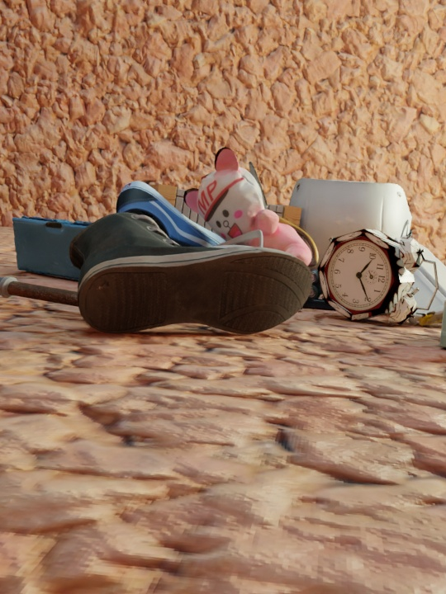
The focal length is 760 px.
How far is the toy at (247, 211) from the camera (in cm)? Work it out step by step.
Opposite edges: (214, 161), (313, 260)
Actual size ≈ 21.2 cm
Apparent size = √((313 − 214)² + (260 − 161)²) = 140 px
Distance = focal length × actual size ÷ apparent size = 760 × 21.2 ÷ 140 = 115.1 cm
